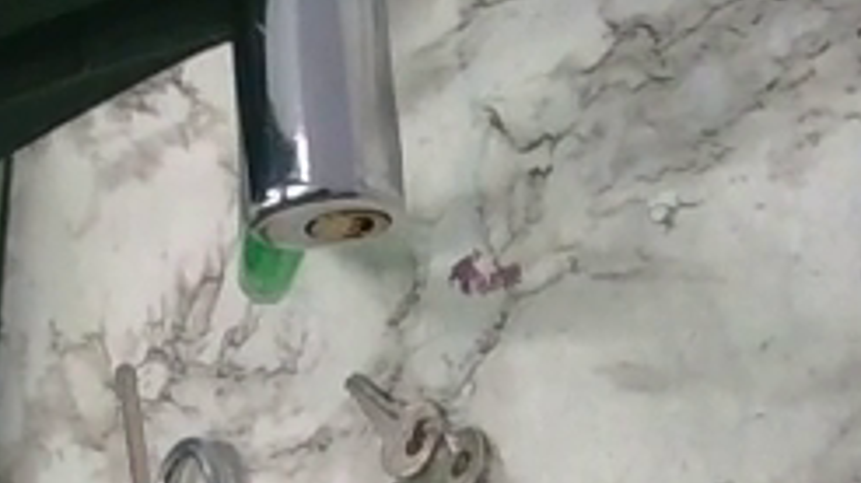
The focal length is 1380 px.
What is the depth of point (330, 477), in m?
0.363
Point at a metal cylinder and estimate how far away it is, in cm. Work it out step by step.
Position in the image: (323, 166)
Edges: (240, 92), (390, 80)
Apparent size = √((390 - 240)² + (92 - 80)²) = 150 px
Physical size ≈ 2.0 cm
Distance = focal length × physical size / apparent size = 1380 × 2.0 / 150 = 18.4 cm
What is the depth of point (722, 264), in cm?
24.9
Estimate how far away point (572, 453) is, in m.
0.282
